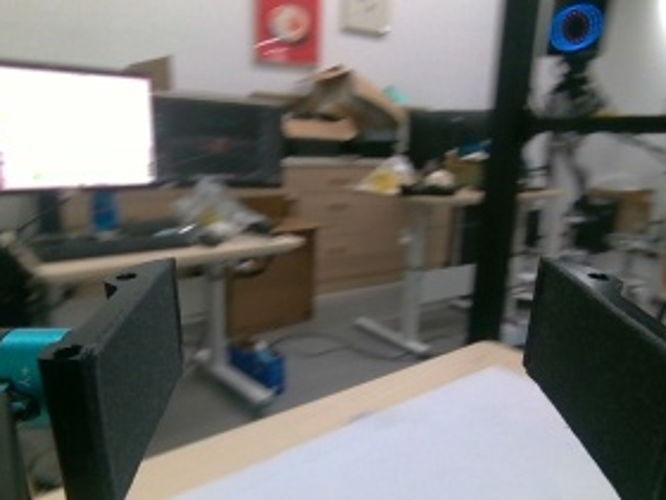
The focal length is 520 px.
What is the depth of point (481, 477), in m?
0.48
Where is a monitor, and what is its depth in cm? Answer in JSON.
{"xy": [34, 127], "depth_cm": 148.8}
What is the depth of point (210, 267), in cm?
195.0
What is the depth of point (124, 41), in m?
2.82
